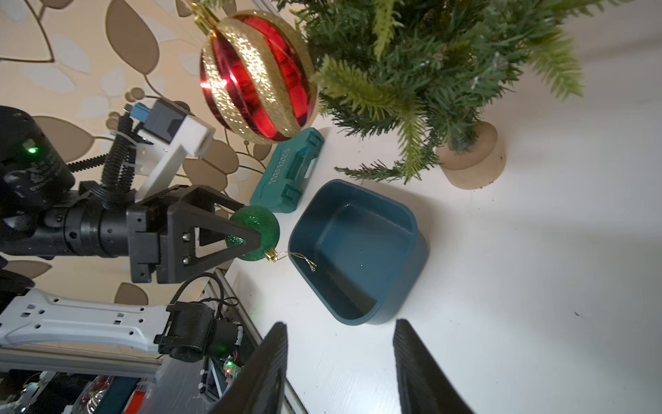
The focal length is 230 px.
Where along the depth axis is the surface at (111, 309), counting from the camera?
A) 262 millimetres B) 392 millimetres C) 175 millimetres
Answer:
B
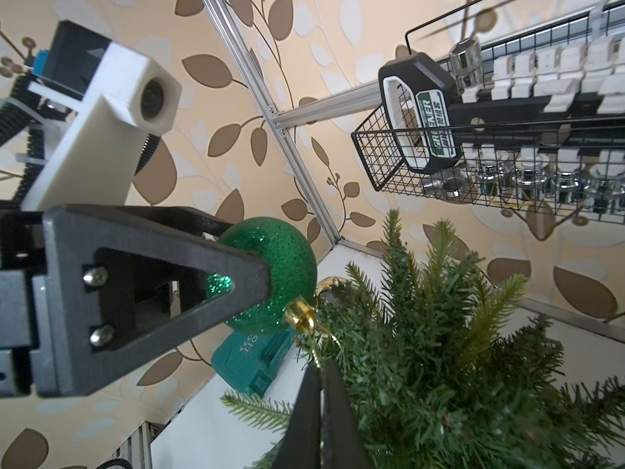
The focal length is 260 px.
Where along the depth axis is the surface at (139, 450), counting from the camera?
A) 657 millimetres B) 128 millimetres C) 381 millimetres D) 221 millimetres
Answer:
A
